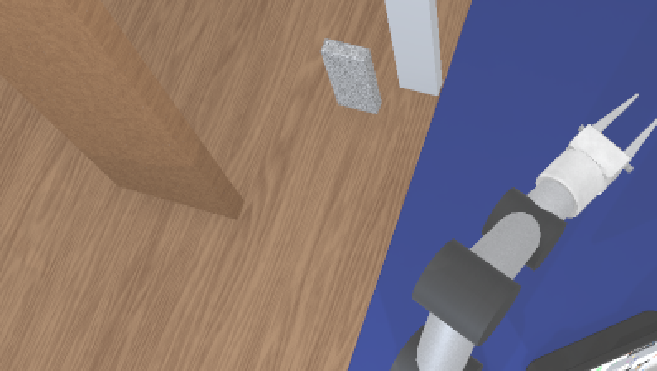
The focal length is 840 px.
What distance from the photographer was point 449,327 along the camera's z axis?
2.802 ft

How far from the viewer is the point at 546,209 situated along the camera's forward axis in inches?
42.10

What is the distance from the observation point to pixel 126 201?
7.714ft

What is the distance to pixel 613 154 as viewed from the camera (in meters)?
1.11

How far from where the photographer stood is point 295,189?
2282 mm

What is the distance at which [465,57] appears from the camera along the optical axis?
1.36 meters
